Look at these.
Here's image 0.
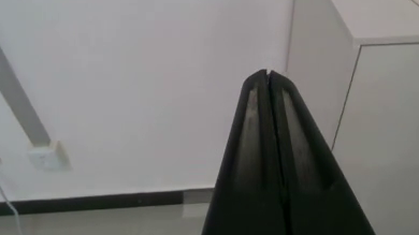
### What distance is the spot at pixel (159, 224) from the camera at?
About 1.146m.

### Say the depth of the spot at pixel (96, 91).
About 0.827m.

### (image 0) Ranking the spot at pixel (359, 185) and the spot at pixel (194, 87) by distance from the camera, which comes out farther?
The spot at pixel (194, 87).

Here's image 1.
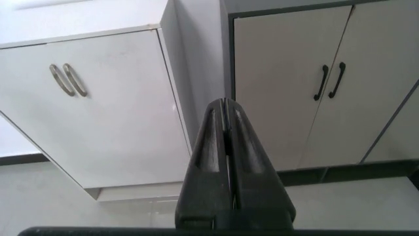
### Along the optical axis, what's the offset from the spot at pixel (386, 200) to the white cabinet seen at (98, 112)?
About -0.311m.

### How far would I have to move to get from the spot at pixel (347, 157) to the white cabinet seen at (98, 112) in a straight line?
About 1.057m.

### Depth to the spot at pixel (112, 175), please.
About 0.946m.

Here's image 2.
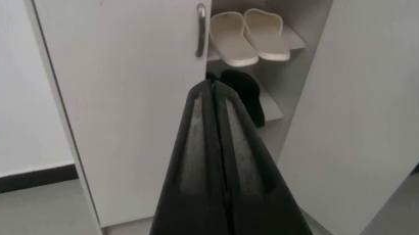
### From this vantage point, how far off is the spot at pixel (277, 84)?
About 0.939m.

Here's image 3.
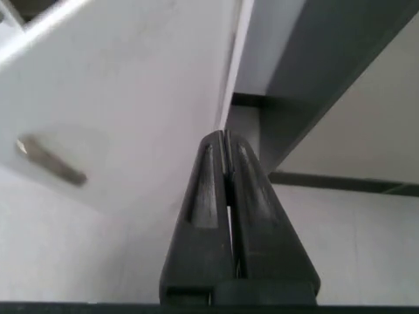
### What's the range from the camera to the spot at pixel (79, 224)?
About 1.009m.

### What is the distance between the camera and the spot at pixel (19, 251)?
About 0.976m.

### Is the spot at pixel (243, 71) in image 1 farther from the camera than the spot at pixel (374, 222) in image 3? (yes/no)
No.

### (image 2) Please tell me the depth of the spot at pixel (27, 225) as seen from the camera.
About 1.027m.

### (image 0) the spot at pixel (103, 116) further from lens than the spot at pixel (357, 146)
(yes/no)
Yes.

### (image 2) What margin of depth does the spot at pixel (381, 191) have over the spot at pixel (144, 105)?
About 0.131m.

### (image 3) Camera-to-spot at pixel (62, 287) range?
About 0.941m.

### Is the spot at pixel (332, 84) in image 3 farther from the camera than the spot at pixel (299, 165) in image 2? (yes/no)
No.

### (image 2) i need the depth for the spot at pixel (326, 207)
About 0.917m.

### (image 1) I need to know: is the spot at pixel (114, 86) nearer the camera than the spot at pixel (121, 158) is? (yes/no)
Yes.

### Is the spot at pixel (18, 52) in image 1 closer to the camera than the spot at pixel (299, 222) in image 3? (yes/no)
Yes.

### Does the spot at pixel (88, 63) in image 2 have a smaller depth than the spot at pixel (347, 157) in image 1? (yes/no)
Yes.

